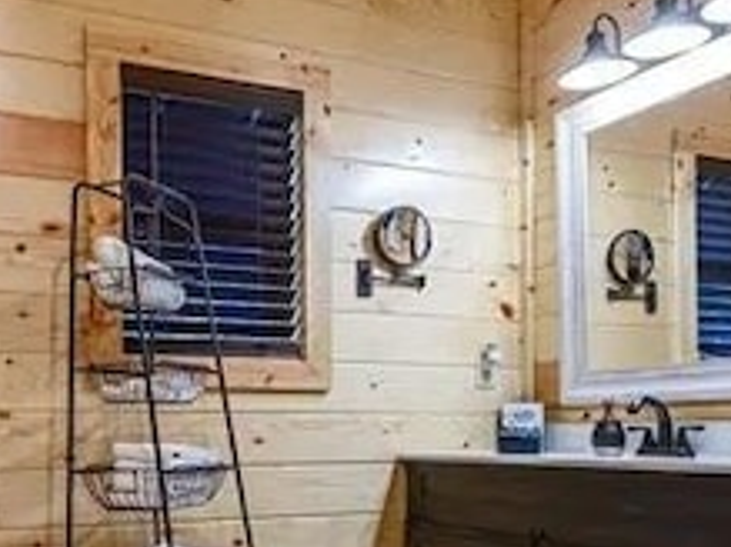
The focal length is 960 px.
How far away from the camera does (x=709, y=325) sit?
2.83m

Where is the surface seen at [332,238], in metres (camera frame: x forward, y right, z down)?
(3.03, -0.12, -0.10)

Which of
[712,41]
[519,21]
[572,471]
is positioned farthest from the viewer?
[519,21]

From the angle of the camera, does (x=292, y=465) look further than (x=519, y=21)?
No

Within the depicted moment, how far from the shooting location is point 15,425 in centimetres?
246

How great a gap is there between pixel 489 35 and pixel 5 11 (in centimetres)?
164

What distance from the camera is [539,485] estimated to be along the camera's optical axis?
254cm

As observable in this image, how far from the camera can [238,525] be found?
2753 mm

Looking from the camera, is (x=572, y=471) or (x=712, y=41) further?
(x=712, y=41)

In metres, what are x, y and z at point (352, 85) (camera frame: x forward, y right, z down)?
(3.15, -0.06, -0.58)

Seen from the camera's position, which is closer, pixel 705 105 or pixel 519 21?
pixel 705 105

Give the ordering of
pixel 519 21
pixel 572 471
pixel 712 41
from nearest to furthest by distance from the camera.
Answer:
pixel 572 471 → pixel 712 41 → pixel 519 21

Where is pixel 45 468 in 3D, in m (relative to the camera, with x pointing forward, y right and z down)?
(2.49, -0.88, 0.53)

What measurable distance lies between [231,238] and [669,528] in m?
1.45

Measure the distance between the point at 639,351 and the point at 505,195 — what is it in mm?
740

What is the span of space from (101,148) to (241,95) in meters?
0.49

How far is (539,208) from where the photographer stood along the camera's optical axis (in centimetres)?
340

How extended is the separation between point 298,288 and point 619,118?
3.59ft

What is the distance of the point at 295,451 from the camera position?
287 cm

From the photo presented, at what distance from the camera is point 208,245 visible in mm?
2854

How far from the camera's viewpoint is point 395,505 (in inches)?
120

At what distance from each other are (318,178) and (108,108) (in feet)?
2.23

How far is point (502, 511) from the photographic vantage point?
8.72ft
